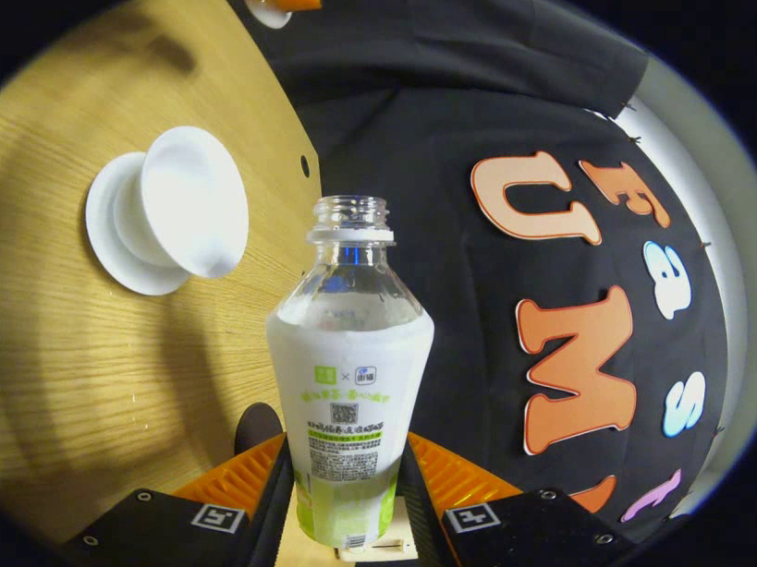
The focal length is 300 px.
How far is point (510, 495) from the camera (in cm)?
7.0
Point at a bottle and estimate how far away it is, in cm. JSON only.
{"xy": [351, 328], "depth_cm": 8.5}
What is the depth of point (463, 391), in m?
0.53
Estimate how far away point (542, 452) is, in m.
0.45
